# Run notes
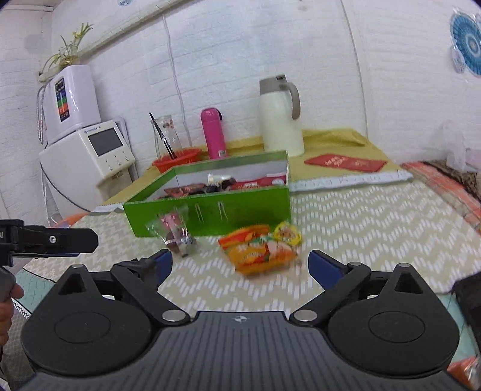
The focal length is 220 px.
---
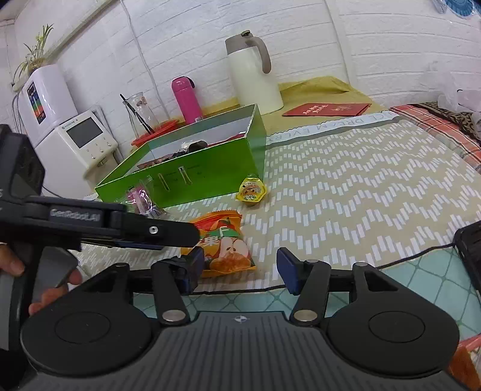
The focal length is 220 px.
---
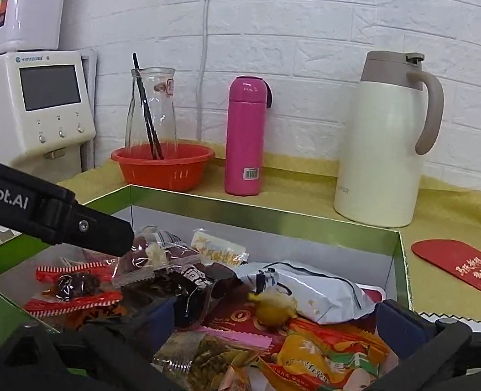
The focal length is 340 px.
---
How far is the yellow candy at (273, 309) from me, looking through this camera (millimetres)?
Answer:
I'd say 216 millimetres.
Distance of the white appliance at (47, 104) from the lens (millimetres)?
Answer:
The depth is 620 millimetres.
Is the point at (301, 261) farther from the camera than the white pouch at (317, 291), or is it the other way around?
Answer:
The point at (301, 261), by depth.
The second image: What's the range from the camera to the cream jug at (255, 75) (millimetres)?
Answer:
The camera is 563 millimetres from the cream jug at (255, 75).
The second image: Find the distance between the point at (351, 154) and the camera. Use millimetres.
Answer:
276 millimetres or so.
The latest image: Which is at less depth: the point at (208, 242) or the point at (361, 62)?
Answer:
I'd say the point at (208, 242).
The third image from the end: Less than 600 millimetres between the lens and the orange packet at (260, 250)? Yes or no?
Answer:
yes
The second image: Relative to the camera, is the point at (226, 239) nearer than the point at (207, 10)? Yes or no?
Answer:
yes
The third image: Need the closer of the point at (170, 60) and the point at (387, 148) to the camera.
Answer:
The point at (387, 148) is nearer the lens.
